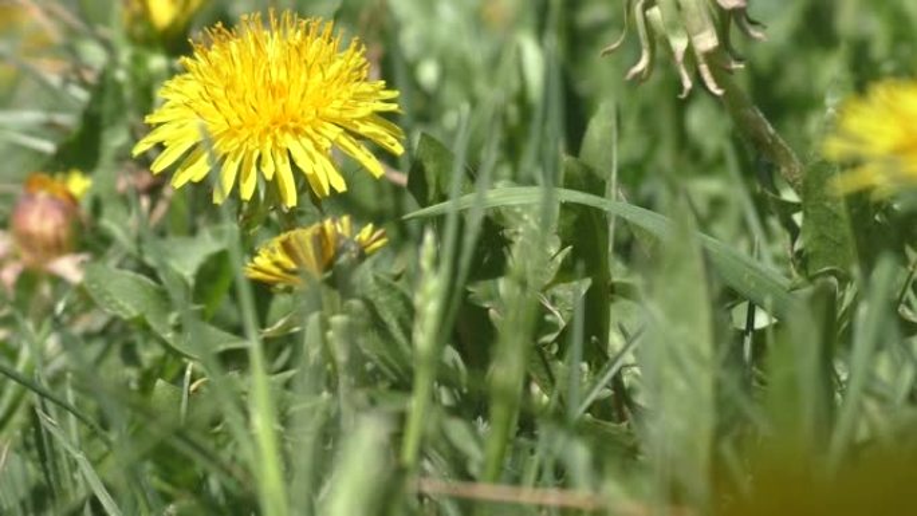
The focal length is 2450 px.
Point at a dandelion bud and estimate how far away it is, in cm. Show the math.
Location: (44, 221)
Endpoints: (38, 268), (50, 177)
Size in pixels = sqrt((50 - 38)^2 + (268 - 177)^2) = 92 px
Physical size ≈ 1.5 cm
Distance from the camera = focal length * physical size / size in pixels = 2450 * 1.5 / 92 = 39.9 cm
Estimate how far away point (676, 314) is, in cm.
25.3
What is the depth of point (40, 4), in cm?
49.5
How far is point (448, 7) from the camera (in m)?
0.508
